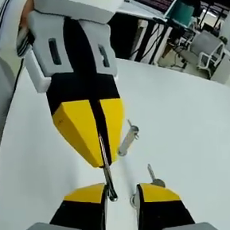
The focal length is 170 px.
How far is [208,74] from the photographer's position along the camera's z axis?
3.138 metres

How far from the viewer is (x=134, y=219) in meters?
0.205

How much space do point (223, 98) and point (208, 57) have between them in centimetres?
199.0

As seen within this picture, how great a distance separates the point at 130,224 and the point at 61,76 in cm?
20.7

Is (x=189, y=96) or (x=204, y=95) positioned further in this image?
(x=204, y=95)

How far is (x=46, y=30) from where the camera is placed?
11.0cm

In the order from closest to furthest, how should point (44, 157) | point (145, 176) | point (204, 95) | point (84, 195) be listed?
1. point (84, 195)
2. point (44, 157)
3. point (145, 176)
4. point (204, 95)

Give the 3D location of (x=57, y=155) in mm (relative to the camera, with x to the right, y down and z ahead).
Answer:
(-88, 63, 246)

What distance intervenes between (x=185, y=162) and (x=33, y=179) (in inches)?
10.96

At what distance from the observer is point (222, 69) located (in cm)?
279.7

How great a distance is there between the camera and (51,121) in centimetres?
29.0

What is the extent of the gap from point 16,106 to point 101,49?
23.3cm

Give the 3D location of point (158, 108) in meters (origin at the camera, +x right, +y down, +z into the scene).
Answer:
(0.111, -0.016, 0.419)

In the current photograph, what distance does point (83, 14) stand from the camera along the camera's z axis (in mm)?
128

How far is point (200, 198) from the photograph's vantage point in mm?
254

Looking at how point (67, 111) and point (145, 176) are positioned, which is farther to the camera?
point (145, 176)

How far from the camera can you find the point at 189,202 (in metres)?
0.244

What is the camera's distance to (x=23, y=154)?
22.6 cm

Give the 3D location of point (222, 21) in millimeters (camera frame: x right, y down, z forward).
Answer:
(3666, -3156, 4219)

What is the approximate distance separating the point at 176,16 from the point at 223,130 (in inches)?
60.54

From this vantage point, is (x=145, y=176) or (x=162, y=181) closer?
(x=162, y=181)

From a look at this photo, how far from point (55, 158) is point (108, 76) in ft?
0.554

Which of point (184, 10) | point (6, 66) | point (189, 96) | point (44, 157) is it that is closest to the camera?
point (44, 157)
